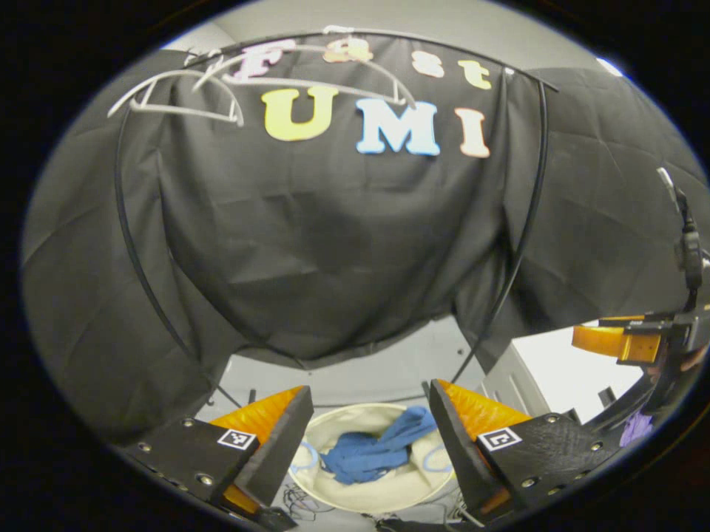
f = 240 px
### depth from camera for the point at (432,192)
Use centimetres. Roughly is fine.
97 cm.

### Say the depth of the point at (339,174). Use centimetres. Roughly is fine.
89 cm.

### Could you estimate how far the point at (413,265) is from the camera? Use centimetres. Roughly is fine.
108 cm.

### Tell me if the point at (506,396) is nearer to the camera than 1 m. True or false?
True.

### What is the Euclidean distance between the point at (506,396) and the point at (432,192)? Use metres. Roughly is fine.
0.96 m.

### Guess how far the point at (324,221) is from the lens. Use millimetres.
947 mm.

